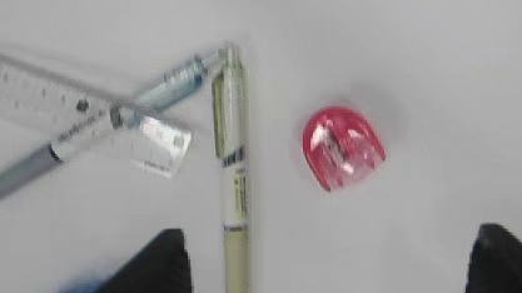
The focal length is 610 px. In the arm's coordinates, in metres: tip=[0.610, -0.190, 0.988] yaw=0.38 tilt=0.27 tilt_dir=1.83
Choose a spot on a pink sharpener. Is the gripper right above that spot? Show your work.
Pink sharpener: at (343, 148)
Going straight down, the gripper lands at: (307, 105)
Offset right in the image ≈ 0.018 m
Offset up in the image ≈ -0.019 m
Image right, in the arm's axes = (cos(yaw), sin(yaw)) = (cos(0.38), sin(0.38)) = (0.929, 0.371)
Image up, in the arm's axes = (-sin(yaw), cos(yaw)) = (-0.371, 0.929)
Move = offset right * image right + offset up * image up = 0.018 * (0.929, 0.371) + (-0.019) * (-0.371, 0.929) = (0.024, -0.011) m
New position = tip + move = (0.610, -0.190) + (0.024, -0.011) = (0.634, -0.201) m
Length of the move = sqrt(0.024^2 + (-0.011)^2) = 0.026 m
Lined up (within 0.02 m)? 0.026 >= 0.02, so no
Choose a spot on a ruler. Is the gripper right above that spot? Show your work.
Ruler: at (49, 102)
Going straight down, the gripper lands at: (307, 105)
Offset right in the image ≈ -0.127 m
Offset up in the image ≈ 0.003 m
Image right, in the arm's axes = (cos(yaw), sin(yaw)) = (cos(0.38), sin(0.38)) = (0.929, 0.371)
Image up, in the arm's axes = (-sin(yaw), cos(yaw)) = (-0.371, 0.929)
Move = offset right * image right + offset up * image up = -0.127 * (0.929, 0.371) + 0.003 * (-0.371, 0.929) = (-0.119, -0.044) m
New position = tip + move = (0.610, -0.190) + (-0.119, -0.044) = (0.491, -0.234) m
Length of the move = sqrt((-0.119)^2 + (-0.044)^2) = 0.127 m
Lined up (within 0.02 m)? 0.127 >= 0.02, so no
